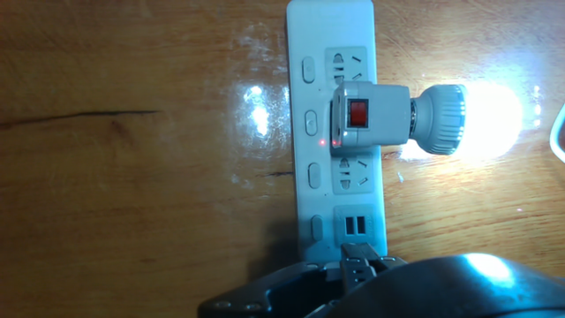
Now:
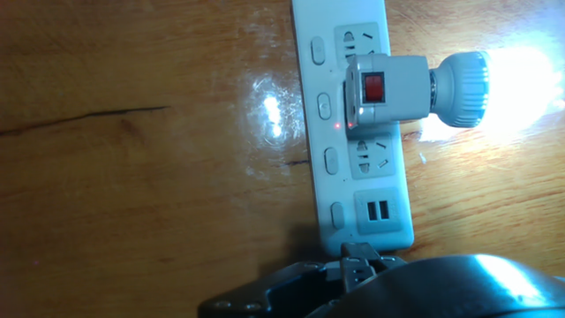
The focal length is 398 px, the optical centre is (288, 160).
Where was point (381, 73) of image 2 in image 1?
[366, 100]
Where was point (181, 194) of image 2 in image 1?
[167, 197]
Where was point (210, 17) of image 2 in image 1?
[206, 27]
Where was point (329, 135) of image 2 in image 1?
[314, 151]
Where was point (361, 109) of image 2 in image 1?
[345, 133]
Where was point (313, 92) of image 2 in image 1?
[302, 108]
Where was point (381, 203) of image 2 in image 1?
[359, 218]
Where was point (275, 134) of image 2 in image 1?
[262, 145]
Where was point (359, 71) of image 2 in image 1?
[346, 96]
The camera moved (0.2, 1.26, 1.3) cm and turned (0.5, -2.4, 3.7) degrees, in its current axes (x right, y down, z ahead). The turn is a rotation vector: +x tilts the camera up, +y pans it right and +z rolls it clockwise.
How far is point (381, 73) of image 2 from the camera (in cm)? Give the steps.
Same point in image 1: (366, 100)
Lens distortion: small
Corrected for the turn = (366, 100) rotated by (-0.5, 2.4, -3.7) degrees = (379, 98)
Parallax in y = 98 - 73 = 25 px
Pixels from centre = 98 - 160 = -62 px
Depth = (focal length · move down - pixels from centre · move ahead) / parallax = (398 · 1.26 - (-62) · 1.3) / 25 = (501.48 - (-80.6)) / 25 = 582.08 / 25 = 23.3 cm
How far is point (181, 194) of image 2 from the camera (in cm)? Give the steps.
Same point in image 1: (167, 197)
Lens distortion: small
Corrected for the turn = (167, 197) rotated by (-0.5, 2.4, -3.7) degrees = (188, 207)
Parallax in y = 207 - 194 = 13 px
Pixels from centre = 207 - 160 = 47 px
Depth = (focal length · move down - pixels from centre · move ahead) / parallax = (398 · 1.26 - 47 · 1.3) / 13 = (501.48 - 61.1) / 13 = 440.38 / 13 = 33.9 cm
